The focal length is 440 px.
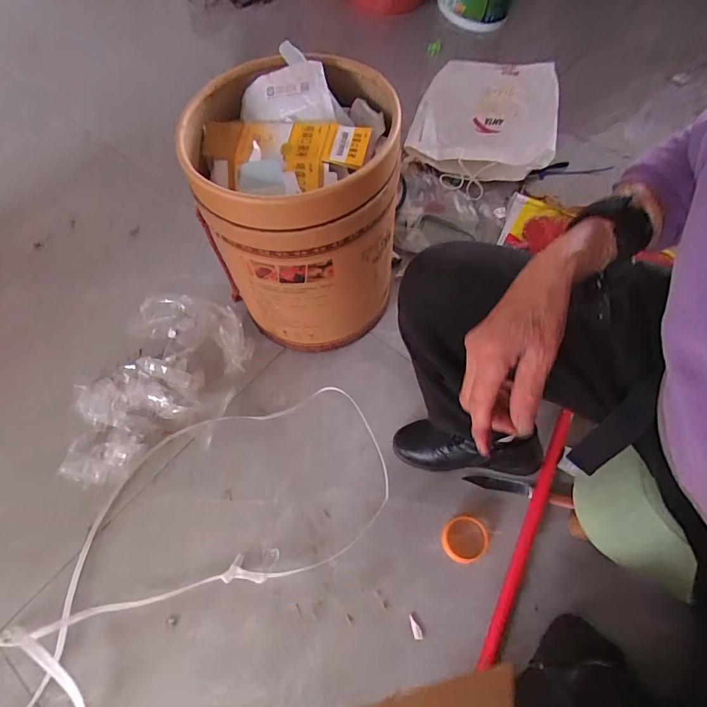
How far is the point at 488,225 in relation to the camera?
1.02m

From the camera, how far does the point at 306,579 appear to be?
71.4 centimetres

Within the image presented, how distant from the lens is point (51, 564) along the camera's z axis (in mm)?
752

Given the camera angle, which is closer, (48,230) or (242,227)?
(242,227)

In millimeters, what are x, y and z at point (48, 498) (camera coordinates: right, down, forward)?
(-544, 258, 790)

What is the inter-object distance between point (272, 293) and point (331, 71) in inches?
13.94

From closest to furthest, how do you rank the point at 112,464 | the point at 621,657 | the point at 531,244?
the point at 621,657
the point at 112,464
the point at 531,244

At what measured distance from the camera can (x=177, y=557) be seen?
29.21 inches

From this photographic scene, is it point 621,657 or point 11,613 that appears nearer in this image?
point 621,657

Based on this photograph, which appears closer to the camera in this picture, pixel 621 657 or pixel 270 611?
pixel 621 657

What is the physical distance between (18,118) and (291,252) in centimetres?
141.6

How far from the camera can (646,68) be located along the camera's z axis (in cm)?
136.9

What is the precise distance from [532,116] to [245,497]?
44.60 inches

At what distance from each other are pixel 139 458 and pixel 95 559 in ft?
0.56

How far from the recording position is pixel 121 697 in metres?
0.66

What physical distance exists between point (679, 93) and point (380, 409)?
1204 mm

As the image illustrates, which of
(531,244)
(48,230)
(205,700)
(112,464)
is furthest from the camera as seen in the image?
(48,230)

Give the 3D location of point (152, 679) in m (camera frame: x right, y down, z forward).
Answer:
(-0.306, 0.495, 0.674)

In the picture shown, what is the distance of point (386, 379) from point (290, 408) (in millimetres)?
195

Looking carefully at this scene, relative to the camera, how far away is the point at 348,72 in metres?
0.68

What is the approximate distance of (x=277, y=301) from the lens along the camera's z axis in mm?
754

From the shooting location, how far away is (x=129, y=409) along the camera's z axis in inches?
31.26

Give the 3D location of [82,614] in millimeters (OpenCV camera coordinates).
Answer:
(-427, 411, 699)
